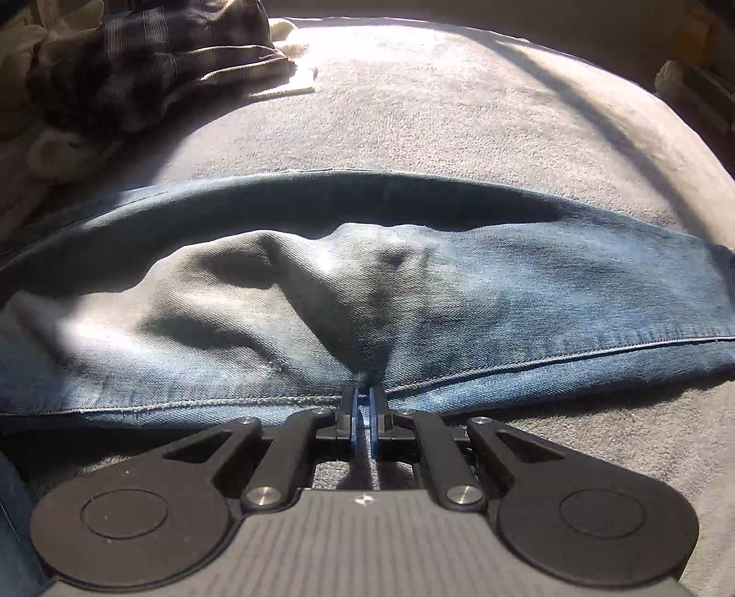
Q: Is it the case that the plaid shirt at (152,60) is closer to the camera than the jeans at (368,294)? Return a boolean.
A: False
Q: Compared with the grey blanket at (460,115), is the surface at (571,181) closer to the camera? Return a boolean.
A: True
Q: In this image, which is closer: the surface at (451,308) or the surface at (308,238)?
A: The surface at (451,308).
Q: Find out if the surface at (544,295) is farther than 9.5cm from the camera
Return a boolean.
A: True
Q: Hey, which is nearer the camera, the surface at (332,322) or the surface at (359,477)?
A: The surface at (359,477).
